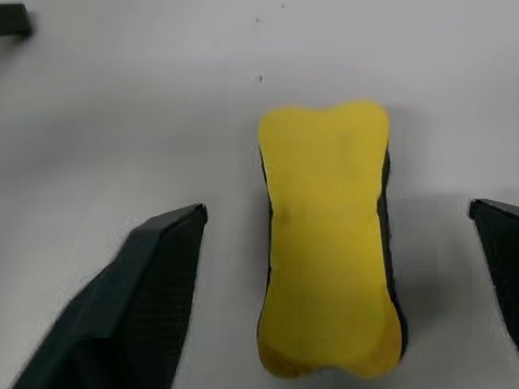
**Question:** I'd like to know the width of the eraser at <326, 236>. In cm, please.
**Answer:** around 2.8 centimetres

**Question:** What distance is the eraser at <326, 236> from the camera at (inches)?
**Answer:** around 4.0 inches

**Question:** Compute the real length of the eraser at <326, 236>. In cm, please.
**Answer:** around 6.5 centimetres

